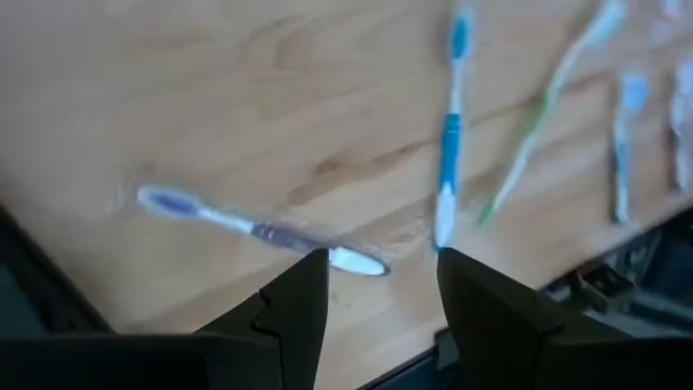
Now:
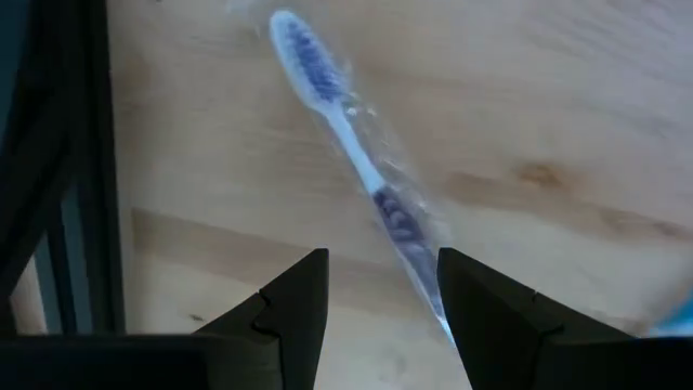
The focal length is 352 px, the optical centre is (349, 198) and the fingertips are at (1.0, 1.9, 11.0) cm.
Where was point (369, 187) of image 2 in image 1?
[247, 231]
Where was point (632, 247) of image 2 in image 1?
[396, 167]
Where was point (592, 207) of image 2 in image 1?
[365, 162]
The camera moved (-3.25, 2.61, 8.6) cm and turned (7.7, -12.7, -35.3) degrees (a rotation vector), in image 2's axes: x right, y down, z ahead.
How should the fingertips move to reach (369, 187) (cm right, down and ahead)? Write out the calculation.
Match in image 1: (247, 231)
Lens distortion: small
Without the rotation = (247, 231) rotated by (-7.7, 12.7, 35.3) degrees = (308, 234)
Parallax in x = 308 - 369 = -61 px
Pixels from centre = 308 - 349 = -41 px
Depth = (focal length × move right - pixels from centre × move ahead) / parallax = (352 × (-3.25) - (-41) × 8.6) / (-61) = (-1144 - (-352.6)) / (-61) = -791.4 / (-61) = 13.0 cm
Right of the camera = (x - centre x) × depth / focal length = (369 - 349) × 13.0 / 352 = 0.7 cm
Down from the camera = (y - centre y) × depth / focal length = (187 - 198) × 13.0 / 352 = -0.4 cm
Offset = (right, down, depth) - fingertips = (0.7, -0.4, 13.0) - (1.0, 1.9, 11.0) = (-0.3, -2.3, 2.0) cm
If I closed now, would that point be between the fingertips? no
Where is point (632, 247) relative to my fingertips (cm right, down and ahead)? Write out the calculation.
Match in image 1: (396, 167)
Lens distortion: small
Without the rotation = (396, 167) rotated by (-7.7, 12.7, 35.3) degrees = (470, 270)
Parallax in x = 470 - 632 = -162 px
Pixels from centre = 470 - 349 = 121 px
Depth = (focal length × move right - pixels from centre × move ahead) / parallax = (352 × (-3.25) - 121 × 8.6) / (-162) = (-1144 - 1040.6) / (-162) = -2184.6 / (-162) = 13.5 cm
Right of the camera = (x - centre x) × depth / focal length = (632 - 349) × 13.5 / 352 = 10.9 cm
Down from the camera = (y - centre y) × depth / focal length = (247 - 198) × 13.5 / 352 = 1.9 cm
Offset = (right, down, depth) - fingertips = (10.9, 1.9, 13.5) - (1.0, 1.9, 11.0) = (9.9, 0.0, 2.5) cm
If I closed now, would that point be between the fingertips? no
